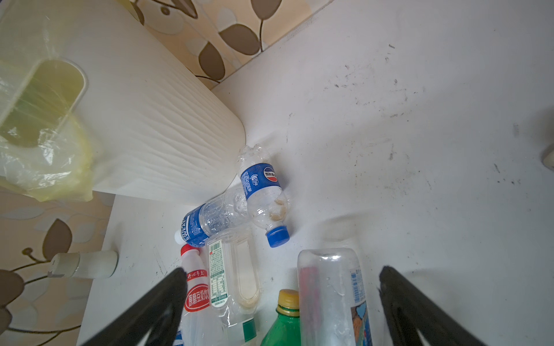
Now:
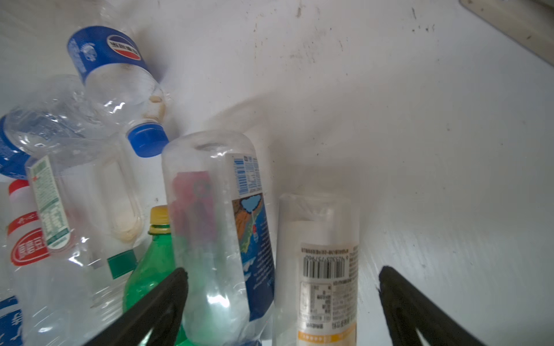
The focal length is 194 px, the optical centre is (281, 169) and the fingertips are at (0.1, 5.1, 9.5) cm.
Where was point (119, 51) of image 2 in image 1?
[268, 178]
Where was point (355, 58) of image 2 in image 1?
[444, 197]
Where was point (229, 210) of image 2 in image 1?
[347, 314]
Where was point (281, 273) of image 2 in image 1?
out of view
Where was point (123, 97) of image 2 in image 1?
[266, 206]
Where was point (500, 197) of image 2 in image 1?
out of view
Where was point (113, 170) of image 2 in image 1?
[244, 248]
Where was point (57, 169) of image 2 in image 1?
[223, 249]
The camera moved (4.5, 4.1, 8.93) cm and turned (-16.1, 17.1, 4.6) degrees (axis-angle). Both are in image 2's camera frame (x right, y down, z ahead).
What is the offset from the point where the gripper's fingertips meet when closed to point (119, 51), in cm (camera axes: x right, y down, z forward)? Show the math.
In image 1: (268, 178)
Lens distortion: small
Without the rotation = (268, 178) rotated by (16.1, -17.1, -4.6) degrees = (204, 125)
Parallax in x = 204 − 119 = 85 px
Pixels from centre = 204 − 281 = -77 px
Depth = (focal length × move right − pixels from centre × move ahead) ÷ parallax = (194 × 4.5 − (-77) × 8.93) ÷ 85 = (873 − (-687.61)) ÷ 85 = 1560.61 ÷ 85 = 18.4 cm
Right of the camera ≈ -15.5 cm
Down from the camera ≈ -10.4 cm
Offset = (right, down, depth) − fingertips = (-15.5, -10.4, 18.4) − (0.1, 5.1, 9.5) = (-15.6, -15.5, 8.9) cm
Between the fingers? no
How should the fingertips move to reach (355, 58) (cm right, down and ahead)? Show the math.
In image 1: (444, 197)
Lens distortion: small, but non-square pixels can throw off triangulation
Depth by eye ≈ 17.4 cm
Right of the camera ≈ 6.6 cm
Down from the camera ≈ -9.3 cm
Offset = (right, down, depth) − fingertips = (6.6, -9.3, 17.4) − (0.1, 5.1, 9.5) = (6.5, -14.4, 7.9) cm
Between the fingers? no
